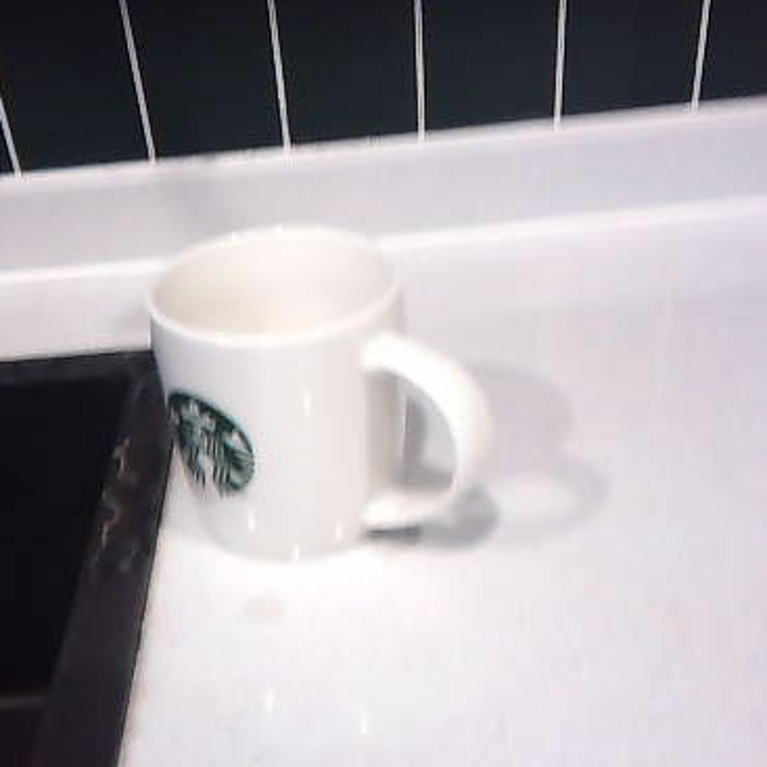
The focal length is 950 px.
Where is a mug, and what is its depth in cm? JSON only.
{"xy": [281, 389], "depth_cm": 28.9}
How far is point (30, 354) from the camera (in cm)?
48.1
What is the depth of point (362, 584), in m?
0.322
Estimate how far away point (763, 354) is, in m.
0.424
